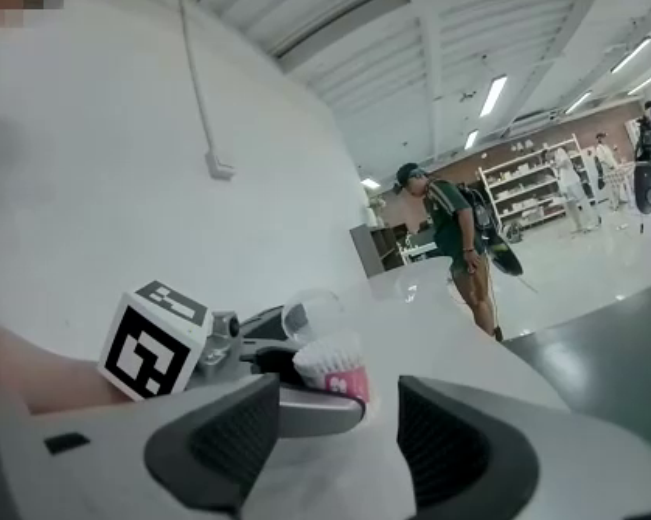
Looking through the camera, the container at (336, 367) is about 17 centimetres away.
The range offset of the spot at pixel (546, 281) beyond the spot at pixel (204, 337) is 193 centimetres.
Along the camera's viewing axis, the spot at pixel (515, 208) is 397 centimetres out.
Ranking the spot at pixel (182, 191) and the spot at pixel (246, 107) by depth, the farther comes out as the spot at pixel (246, 107).
When the spot at pixel (525, 176) and the spot at pixel (306, 266) are compared by distance to the camera, the closer is the spot at pixel (306, 266).
The real-world distance between the spot at pixel (204, 337) and the container at (336, 367) is approximately 10 centimetres.
